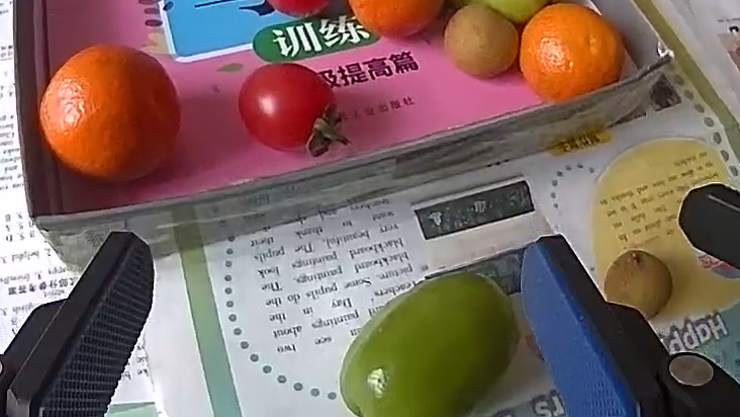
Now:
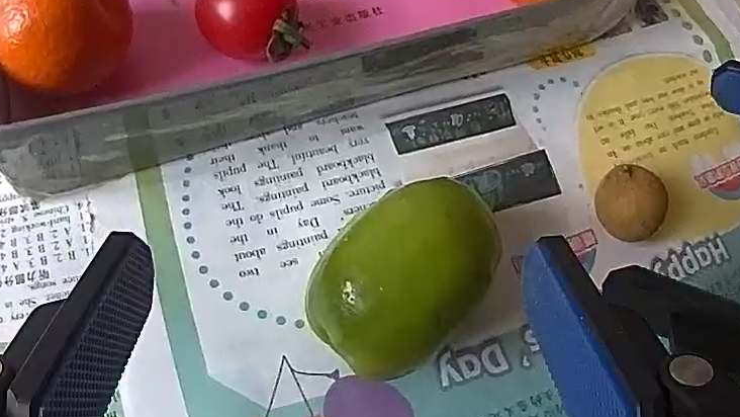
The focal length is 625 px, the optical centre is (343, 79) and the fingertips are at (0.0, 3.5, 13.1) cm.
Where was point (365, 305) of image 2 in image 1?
[392, 378]
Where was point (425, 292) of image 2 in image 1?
[446, 369]
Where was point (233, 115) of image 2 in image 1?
[274, 206]
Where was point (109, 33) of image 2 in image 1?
[160, 128]
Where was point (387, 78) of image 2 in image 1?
[417, 169]
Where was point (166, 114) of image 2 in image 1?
[214, 209]
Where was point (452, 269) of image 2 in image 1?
[472, 350]
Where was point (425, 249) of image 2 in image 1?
[448, 330]
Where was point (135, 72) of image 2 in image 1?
[182, 161]
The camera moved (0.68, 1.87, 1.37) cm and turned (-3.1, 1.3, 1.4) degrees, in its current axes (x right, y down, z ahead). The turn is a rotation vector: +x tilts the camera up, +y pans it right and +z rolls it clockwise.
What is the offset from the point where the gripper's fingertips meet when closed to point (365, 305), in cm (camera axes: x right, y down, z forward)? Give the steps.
In image 1: (392, 378)
Lens distortion: too large to triangulate
Estimated depth ~ 12.8 cm
Right of the camera ~ 0.5 cm
Down from the camera ~ 4.8 cm
From the fingertips = (right, down, depth) - fingertips = (0.5, 4.8, 12.8) - (0.0, 3.5, 13.1) = (0.5, 1.3, -0.3) cm
Between the fingers? maybe
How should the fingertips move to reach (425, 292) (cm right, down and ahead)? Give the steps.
In image 1: (446, 369)
Lens distortion: too large to triangulate
Estimated depth ~ 12.8 cm
Right of the camera ~ 1.8 cm
Down from the camera ~ 4.6 cm
From the fingertips = (right, down, depth) - fingertips = (1.8, 4.6, 12.8) - (0.0, 3.5, 13.1) = (1.8, 1.1, -0.3) cm
Between the fingers? yes
